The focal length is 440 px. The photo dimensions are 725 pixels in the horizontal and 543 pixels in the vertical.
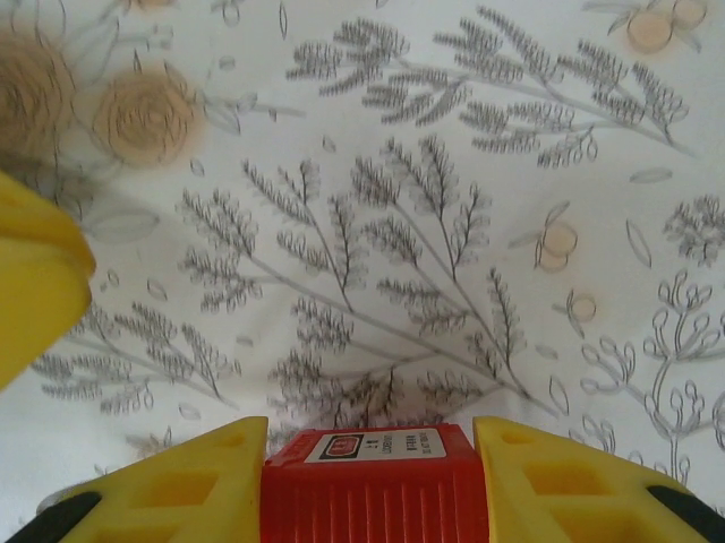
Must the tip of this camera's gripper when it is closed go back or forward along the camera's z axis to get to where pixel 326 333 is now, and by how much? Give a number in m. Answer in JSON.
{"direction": "forward", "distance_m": 0.033}

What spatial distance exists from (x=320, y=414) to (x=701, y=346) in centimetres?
10.9

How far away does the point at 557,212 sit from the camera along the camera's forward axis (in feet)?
0.398

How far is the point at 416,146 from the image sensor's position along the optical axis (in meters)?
0.121

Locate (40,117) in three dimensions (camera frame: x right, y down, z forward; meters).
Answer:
(-0.093, -0.044, 0.125)

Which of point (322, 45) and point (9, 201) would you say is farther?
point (322, 45)

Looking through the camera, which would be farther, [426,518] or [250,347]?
[250,347]

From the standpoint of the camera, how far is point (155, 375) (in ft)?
0.422

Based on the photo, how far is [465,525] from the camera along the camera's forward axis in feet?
0.266

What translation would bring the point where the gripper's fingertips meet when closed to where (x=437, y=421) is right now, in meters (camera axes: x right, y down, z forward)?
(0.019, 0.007, 0.033)

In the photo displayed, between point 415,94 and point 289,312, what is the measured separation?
70 millimetres

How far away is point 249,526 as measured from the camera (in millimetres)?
79

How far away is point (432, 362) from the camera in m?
0.125

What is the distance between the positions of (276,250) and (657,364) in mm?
112

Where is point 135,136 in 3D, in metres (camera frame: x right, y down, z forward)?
(-0.065, -0.038, 0.124)

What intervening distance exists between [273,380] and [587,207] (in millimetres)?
100

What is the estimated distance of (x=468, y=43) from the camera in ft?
0.391

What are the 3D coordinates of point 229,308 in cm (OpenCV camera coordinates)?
(-3.9, 1.1, 12.6)

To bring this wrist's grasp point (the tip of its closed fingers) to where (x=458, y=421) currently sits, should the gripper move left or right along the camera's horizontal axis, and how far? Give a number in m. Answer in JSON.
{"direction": "right", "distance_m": 0.025}

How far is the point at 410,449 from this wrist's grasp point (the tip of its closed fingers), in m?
0.010

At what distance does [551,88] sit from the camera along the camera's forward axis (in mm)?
119

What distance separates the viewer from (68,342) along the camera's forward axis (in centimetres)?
12.9

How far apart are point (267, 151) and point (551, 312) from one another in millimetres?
91

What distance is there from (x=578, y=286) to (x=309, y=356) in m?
0.078
